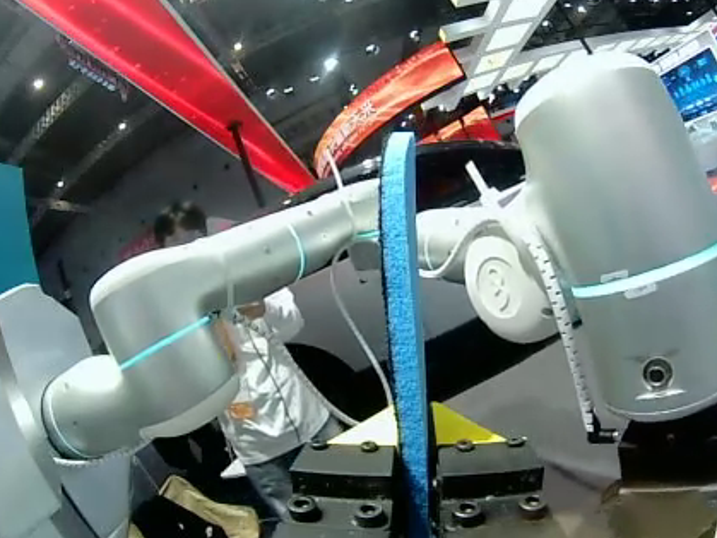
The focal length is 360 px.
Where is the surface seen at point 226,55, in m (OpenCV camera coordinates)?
(-2.317, -3.472, 4.997)

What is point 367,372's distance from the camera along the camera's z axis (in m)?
2.675

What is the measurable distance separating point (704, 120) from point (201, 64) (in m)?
8.867

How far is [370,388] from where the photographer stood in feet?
8.785

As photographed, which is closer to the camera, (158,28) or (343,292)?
(343,292)

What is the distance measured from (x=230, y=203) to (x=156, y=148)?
193.9 cm

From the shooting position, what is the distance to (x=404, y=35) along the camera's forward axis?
5.778 meters

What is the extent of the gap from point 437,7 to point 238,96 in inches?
153.40

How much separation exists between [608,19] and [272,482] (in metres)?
9.592

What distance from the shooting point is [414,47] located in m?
6.118

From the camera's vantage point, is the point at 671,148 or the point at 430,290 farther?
the point at 430,290

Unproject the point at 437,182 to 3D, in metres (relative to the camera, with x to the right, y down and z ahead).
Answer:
(0.594, -0.671, 2.699)

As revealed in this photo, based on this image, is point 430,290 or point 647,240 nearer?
point 647,240

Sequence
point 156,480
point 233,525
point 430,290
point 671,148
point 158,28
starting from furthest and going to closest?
point 158,28 > point 430,290 > point 156,480 > point 233,525 > point 671,148

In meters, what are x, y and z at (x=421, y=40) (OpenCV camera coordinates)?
(1.061, -4.466, 5.999)

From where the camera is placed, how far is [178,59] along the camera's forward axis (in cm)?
438.3

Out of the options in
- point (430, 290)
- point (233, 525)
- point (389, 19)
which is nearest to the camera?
point (233, 525)

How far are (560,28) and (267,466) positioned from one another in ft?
28.538

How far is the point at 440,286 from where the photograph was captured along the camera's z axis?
2604 millimetres

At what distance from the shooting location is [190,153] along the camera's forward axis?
20.940 ft

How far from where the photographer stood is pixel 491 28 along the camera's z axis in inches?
222.55

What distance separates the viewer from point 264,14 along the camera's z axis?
452.1 cm

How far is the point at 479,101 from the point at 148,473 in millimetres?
8026
